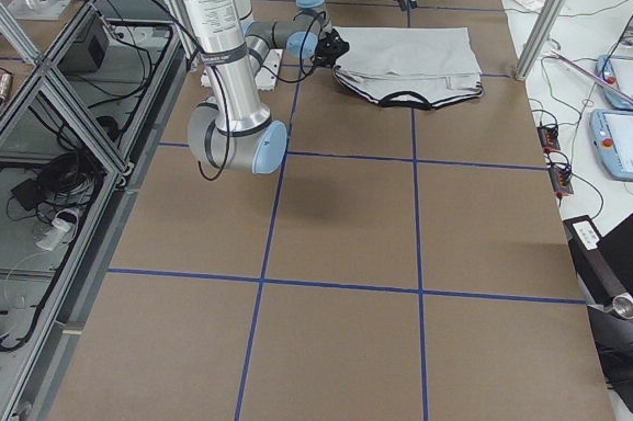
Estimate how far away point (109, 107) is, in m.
2.334
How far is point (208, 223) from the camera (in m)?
1.117
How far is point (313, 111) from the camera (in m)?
1.354
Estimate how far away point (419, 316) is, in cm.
97.3
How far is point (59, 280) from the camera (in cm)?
175.4
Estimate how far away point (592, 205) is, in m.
1.257
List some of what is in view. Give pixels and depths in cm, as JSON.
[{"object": "steel cup", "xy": [624, 305], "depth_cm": 105.5}]
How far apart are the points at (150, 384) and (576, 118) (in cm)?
154.8
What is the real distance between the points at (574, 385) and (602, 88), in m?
1.131
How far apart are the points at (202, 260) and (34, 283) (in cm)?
121.9
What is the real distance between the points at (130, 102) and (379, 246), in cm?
192.2
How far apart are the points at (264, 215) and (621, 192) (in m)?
1.119
